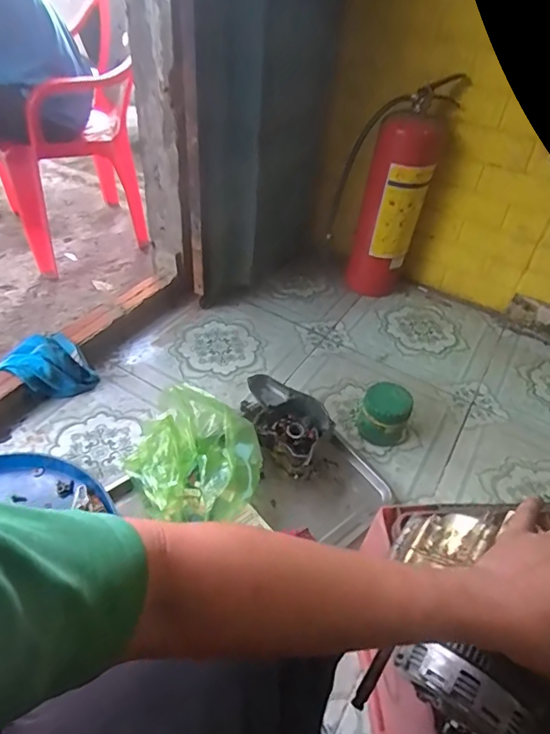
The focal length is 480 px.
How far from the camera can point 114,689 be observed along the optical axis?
0.377 meters

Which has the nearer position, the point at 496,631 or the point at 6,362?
the point at 496,631

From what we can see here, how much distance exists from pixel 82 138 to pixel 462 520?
1330 millimetres

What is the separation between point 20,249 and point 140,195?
391 mm

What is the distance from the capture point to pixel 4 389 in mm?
991

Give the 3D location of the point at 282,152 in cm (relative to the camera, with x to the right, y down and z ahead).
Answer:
(1.9, -56.0, 126.4)

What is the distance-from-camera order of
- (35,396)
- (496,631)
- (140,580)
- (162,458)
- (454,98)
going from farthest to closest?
(454,98)
(35,396)
(162,458)
(496,631)
(140,580)

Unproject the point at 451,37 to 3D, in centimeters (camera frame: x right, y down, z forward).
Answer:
(42.7, -80.1, 117.7)

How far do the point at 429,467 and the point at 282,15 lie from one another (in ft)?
3.225

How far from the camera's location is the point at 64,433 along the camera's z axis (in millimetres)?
981

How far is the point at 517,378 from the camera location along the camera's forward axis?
48.14 inches

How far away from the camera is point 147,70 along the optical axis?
39.75 inches

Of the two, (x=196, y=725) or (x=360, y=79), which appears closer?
(x=196, y=725)

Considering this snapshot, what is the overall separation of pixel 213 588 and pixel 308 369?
913 millimetres

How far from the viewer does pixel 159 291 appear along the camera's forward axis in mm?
1274

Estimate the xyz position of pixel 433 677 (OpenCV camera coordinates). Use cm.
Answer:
(13.1, 25.6, 40.0)

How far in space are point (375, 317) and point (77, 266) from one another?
0.868 m

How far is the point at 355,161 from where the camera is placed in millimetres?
1238

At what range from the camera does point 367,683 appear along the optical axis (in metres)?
0.468

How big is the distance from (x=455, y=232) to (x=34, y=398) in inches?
45.18

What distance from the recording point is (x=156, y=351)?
119.4cm

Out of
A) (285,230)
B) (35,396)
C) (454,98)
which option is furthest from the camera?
(285,230)

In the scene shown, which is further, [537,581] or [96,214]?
[96,214]
